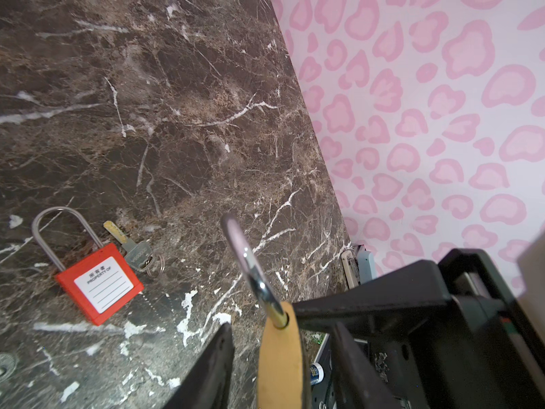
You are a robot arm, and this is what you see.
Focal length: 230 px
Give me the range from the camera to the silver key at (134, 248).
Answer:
That's 8.5 inches.
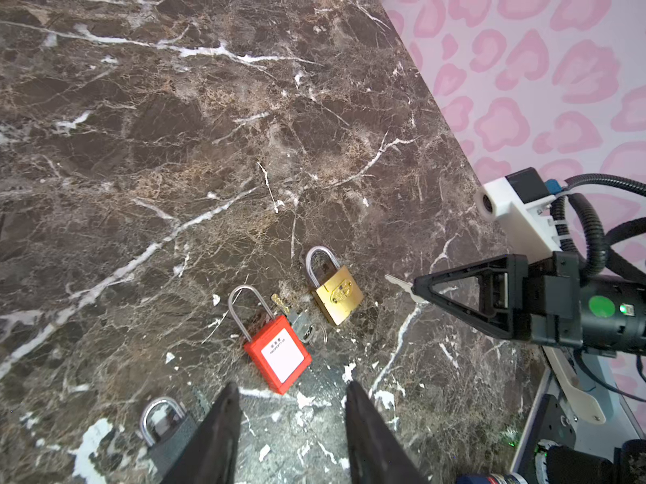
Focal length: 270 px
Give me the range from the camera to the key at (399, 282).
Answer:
That's 13.8 inches.
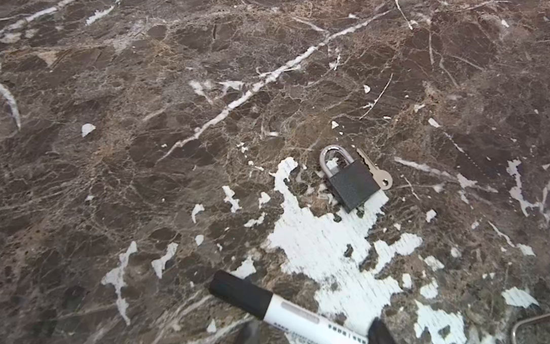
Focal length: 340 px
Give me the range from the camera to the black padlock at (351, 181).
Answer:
That's 10.0 inches.
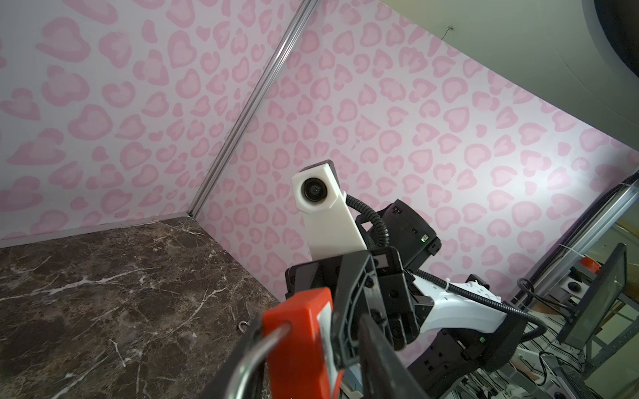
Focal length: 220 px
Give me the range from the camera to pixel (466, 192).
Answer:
That's 27.1 inches.
